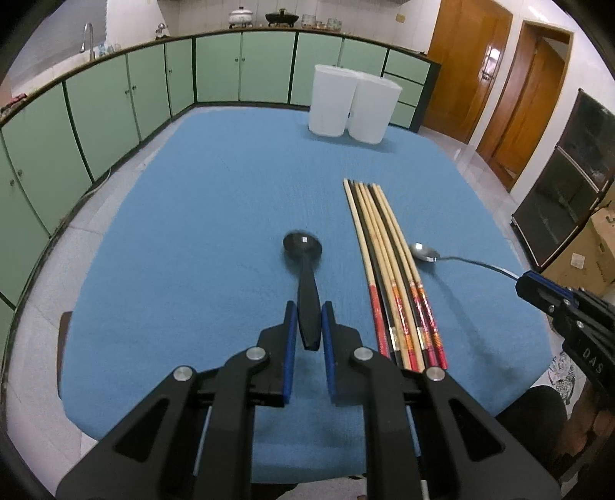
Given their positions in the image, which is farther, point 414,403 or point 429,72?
point 429,72

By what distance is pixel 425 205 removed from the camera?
0.301m

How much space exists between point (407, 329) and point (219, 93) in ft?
7.768

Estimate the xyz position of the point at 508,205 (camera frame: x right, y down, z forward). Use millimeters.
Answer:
(1721, -403, 1464)

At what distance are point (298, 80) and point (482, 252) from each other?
201.5 cm

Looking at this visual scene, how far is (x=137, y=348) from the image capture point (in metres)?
0.140

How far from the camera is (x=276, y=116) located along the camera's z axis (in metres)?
0.423

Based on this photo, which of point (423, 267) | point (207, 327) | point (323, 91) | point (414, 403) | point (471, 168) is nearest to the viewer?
point (414, 403)

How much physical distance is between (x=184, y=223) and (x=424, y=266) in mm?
259

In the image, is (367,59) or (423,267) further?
(367,59)

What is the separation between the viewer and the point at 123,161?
44.99 inches

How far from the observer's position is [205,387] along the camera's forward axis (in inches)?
2.48

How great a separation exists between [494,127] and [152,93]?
3.414m

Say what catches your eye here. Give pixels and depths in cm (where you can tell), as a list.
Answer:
- metal spoon (425, 252): 22.9 cm
- black spoon (304, 254)
- blue table (200, 215): 23.3 cm

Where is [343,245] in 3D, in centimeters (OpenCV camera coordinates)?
(3.4, -0.7, 23.3)

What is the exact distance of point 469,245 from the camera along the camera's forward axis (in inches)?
10.48

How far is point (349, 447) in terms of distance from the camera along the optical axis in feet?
0.398

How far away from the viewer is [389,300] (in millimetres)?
193
